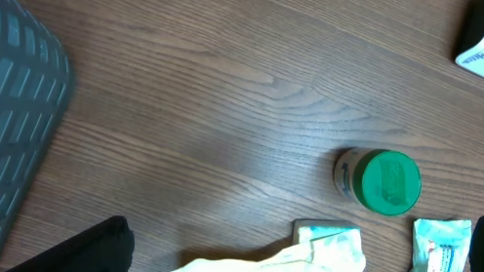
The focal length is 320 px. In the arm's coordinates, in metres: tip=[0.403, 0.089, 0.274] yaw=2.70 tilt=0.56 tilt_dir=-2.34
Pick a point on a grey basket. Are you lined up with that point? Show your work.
Grey basket: pixel (22, 68)
Going straight down, the gripper lands at: (236, 169)
Offset right in the image ≈ -0.159 m
Offset up in the image ≈ 0.079 m
Image right, in the arm's axes = (cos(yaw), sin(yaw)) = (cos(2.70), sin(2.70)) = (-0.904, 0.427)
Image up, in the arm's axes = (-sin(yaw), cos(yaw)) = (-0.427, -0.904)
Move = offset right × image right + offset up × image up = -0.159 × (-0.904, 0.427) + 0.079 × (-0.427, -0.904) = (0.110, -0.139) m
Target = tip + move = (0.403, 0.089) + (0.110, -0.139) = (0.513, -0.050) m
Distance to move = √(0.110² + (-0.139)²) = 0.177 m
Lined up (within 0.02 m)? 0.177 ≥ 0.02, so no
